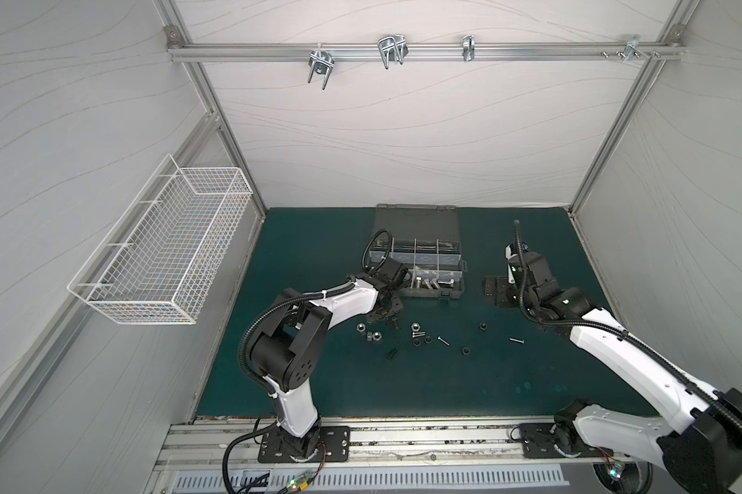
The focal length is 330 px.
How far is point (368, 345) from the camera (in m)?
0.911
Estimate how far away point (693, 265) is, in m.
0.767
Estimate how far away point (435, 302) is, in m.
1.013
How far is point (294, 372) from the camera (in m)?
0.472
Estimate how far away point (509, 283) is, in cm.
73.2
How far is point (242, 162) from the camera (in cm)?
108.6
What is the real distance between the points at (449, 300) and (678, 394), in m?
0.625
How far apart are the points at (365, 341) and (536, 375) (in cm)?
46.5
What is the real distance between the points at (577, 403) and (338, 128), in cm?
94.9
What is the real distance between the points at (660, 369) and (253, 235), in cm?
121.4
